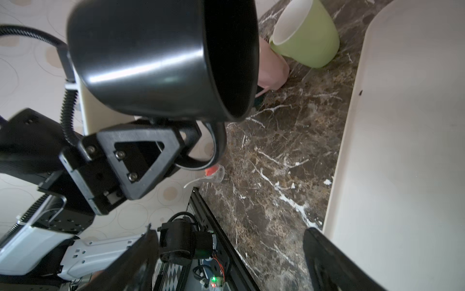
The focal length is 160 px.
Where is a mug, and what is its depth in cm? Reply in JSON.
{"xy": [304, 38], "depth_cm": 26.3}
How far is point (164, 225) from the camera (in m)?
0.408
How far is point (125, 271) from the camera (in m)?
0.065
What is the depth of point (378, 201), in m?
0.193
